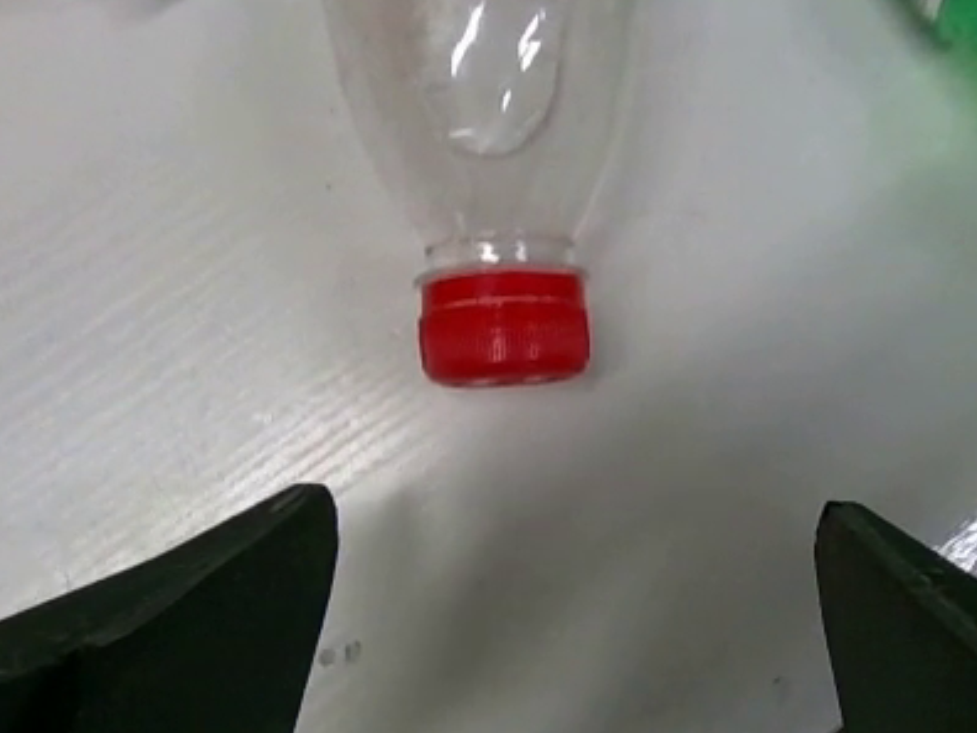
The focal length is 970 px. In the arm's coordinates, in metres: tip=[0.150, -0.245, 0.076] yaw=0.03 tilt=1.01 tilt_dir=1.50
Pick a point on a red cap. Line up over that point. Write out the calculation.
Red cap: at (497, 327)
Where the gripper would land: (537, 520)
Gap right in the picture ≈ -0.011 m
Gap up in the picture ≈ 0.033 m
Picture right, in the arm's axes = (cos(yaw), sin(yaw)) = (cos(0.03), sin(0.03)) = (1.000, 0.030)
Picture up, in the arm's axes = (-sin(yaw), cos(yaw)) = (-0.030, 1.000)
Move = gap right × picture right + gap up × picture up = -0.011 × (1.000, 0.030) + 0.033 × (-0.030, 1.000) = (-0.012, 0.033) m
New position = tip + move = (0.150, -0.245) + (-0.012, 0.033) = (0.138, -0.212) m
Length of the move = √((-0.012)² + 0.033²) = 0.035 m
Already lined up (within 0.02 m)? 0.035 ≥ 0.02, so no
